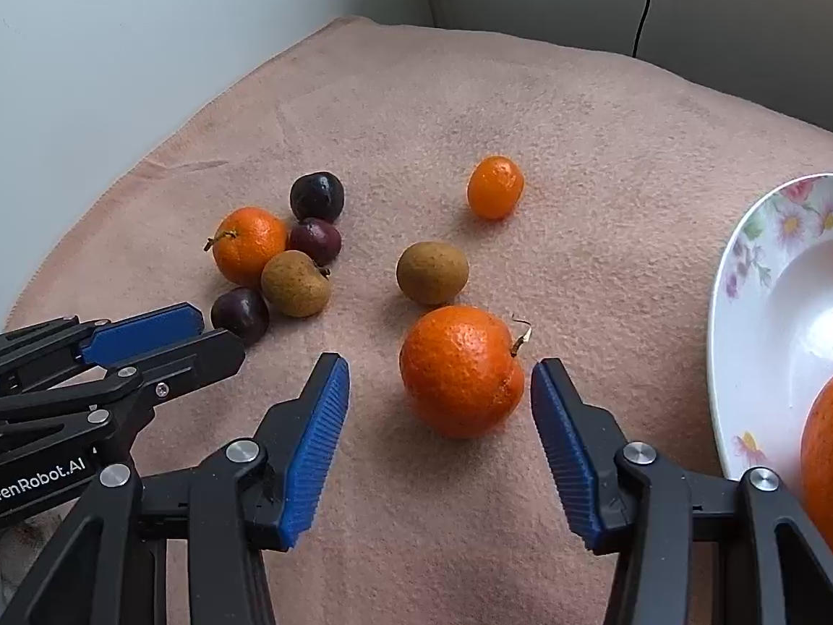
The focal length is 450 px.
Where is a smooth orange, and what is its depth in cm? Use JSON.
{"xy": [462, 376], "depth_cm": 12.0}
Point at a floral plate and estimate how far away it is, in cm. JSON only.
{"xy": [816, 262], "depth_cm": 12.9}
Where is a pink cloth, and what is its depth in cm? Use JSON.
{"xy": [442, 601], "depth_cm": 10.3}
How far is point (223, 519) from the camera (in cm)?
5.6
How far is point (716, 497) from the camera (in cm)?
6.3
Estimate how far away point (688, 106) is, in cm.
22.0
